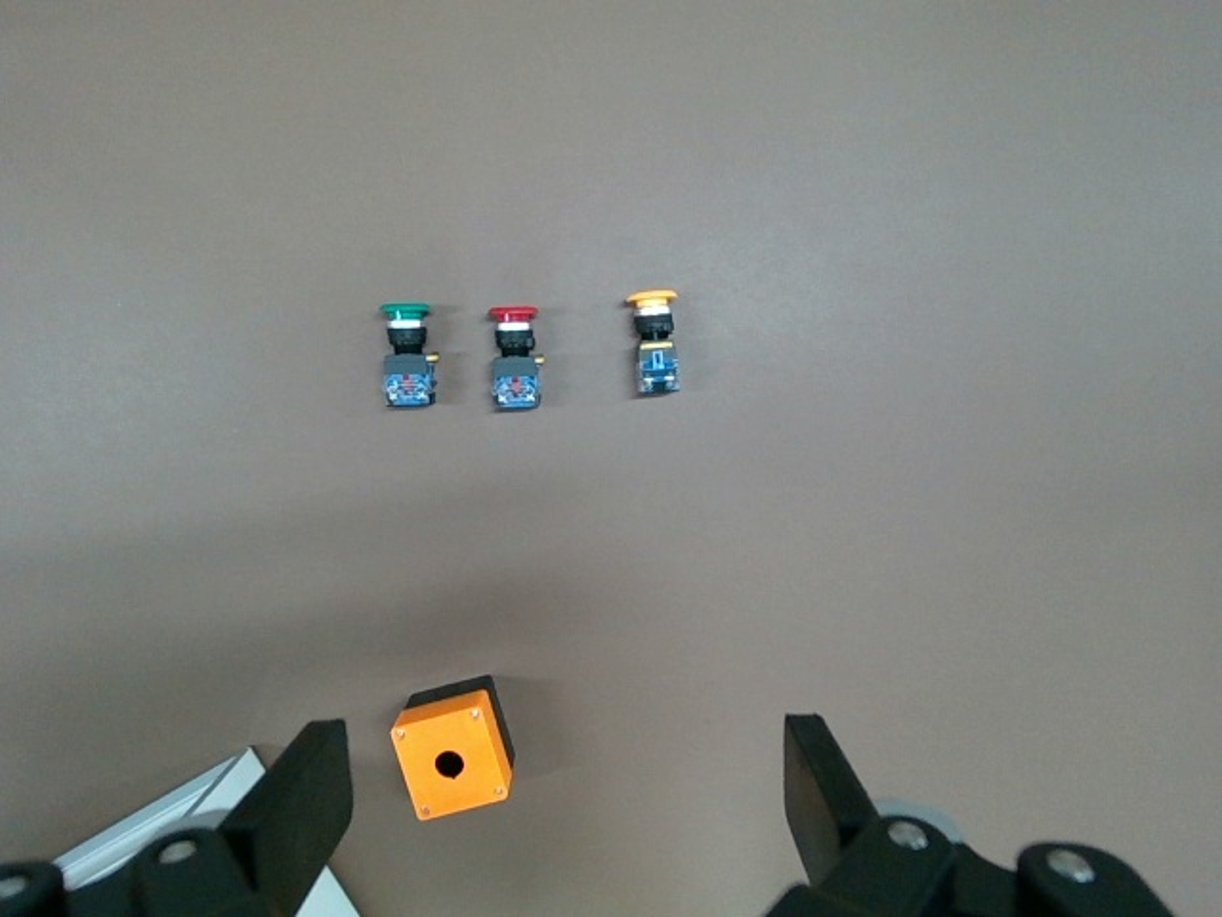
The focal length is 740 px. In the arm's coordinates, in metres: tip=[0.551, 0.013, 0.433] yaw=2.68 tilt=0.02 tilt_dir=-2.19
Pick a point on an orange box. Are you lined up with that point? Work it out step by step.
Orange box: at (451, 744)
Going straight down, the gripper lands at: (595, 483)
Error right in the picture ≈ -0.112 m
Error up in the picture ≈ -0.190 m
Picture right, in the arm's axes = (cos(yaw), sin(yaw)) = (cos(2.68), sin(2.68)) = (-0.895, 0.445)
Picture up, in the arm's axes = (-sin(yaw), cos(yaw)) = (-0.445, -0.895)
Move = error right * picture right + error up * picture up = -0.112 * (-0.895, 0.445) + (-0.190) * (-0.445, -0.895) = (0.185, 0.120) m
Goal = tip + move = (0.551, 0.013) + (0.185, 0.120) = (0.736, 0.133) m
Length of the move = sqrt(0.185^2 + 0.120^2) = 0.221 m
Lined up (within 0.02 m)? 0.221 >= 0.02, so no
